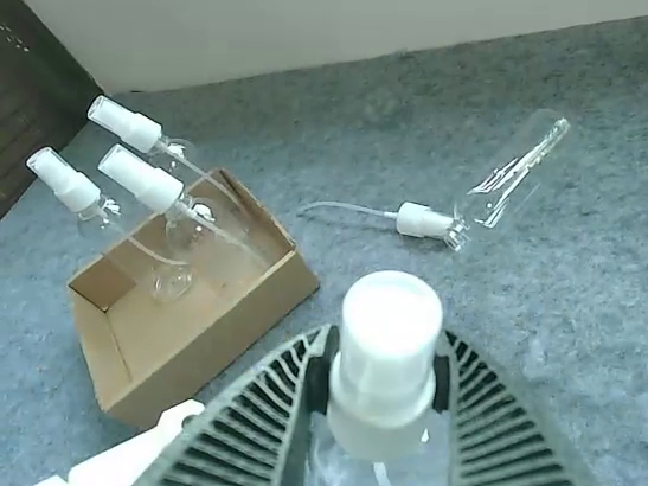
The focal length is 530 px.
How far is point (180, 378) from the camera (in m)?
0.34
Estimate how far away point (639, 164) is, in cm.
34.5
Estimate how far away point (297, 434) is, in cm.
9.6
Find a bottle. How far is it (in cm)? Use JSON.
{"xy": [167, 279], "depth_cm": 43.9}
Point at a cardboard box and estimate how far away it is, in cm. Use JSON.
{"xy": [178, 356], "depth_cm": 33.3}
